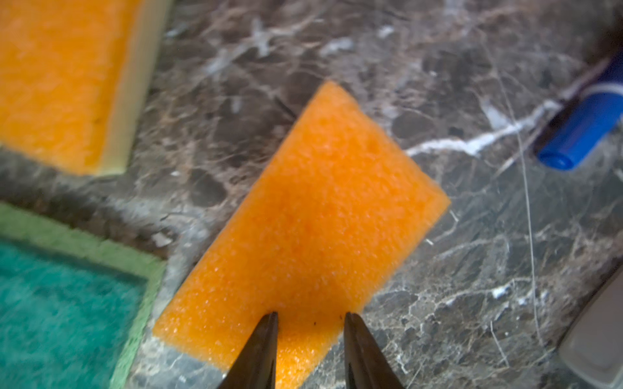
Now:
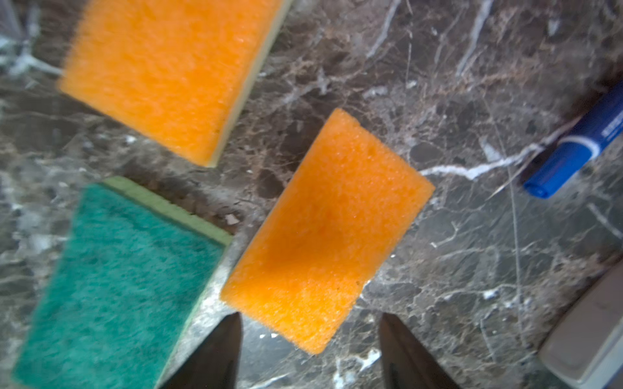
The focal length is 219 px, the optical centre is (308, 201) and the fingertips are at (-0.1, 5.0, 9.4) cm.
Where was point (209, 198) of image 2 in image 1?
[124, 215]
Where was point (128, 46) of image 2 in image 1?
out of view
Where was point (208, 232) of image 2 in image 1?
[123, 263]
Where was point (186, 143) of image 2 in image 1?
[52, 143]
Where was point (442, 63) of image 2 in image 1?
[424, 0]
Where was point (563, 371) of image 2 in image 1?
[589, 373]
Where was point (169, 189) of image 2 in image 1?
[66, 210]
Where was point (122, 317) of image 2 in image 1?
out of view
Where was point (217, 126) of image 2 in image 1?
[96, 115]
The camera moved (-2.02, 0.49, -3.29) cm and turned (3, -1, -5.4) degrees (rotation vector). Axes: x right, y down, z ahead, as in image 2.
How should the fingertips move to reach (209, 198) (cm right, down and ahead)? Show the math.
In image 1: (124, 215)
Lens distortion: small
Without the rotation = (124, 215) rotated by (-3, 1, 5.4) degrees = (129, 209)
Shift in x = 129 - 209 = -80 px
Pixels from centre = 129 - 308 = -179 px
Depth = (focal length * move right - pixels from centre * move ahead) / shift = (219 * (-2.02) - (-179) * (-3.29)) / (-80) = (-442.38 - 588.91) / (-80) = -1031.29 / (-80) = 12.9 cm
Right of the camera = (x - centre x) * depth / focal length = (209 - 308) * 12.9 / 219 = -5.8 cm
Down from the camera = (y - centre y) * depth / focal length = (198 - 201) * 12.9 / 219 = -0.2 cm
Offset = (right, down, depth) - fingertips = (-5.8, -0.2, 12.9) - (-0.1, 5.0, 9.4) = (-5.7, -5.2, 3.5) cm
Would the fingertips close on that exact spot? no
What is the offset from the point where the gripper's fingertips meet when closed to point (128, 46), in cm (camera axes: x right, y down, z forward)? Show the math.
In image 1: out of view, so can't triangulate
Estimated depth ~ 9.7 cm
Right of the camera ~ -8.0 cm
Down from the camera ~ -6.5 cm
Offset = (right, down, depth) - fingertips = (-8.0, -6.5, 9.7) - (-0.1, 5.0, 9.4) = (-7.9, -11.5, 0.3) cm
Would the fingertips close on that exact spot? no
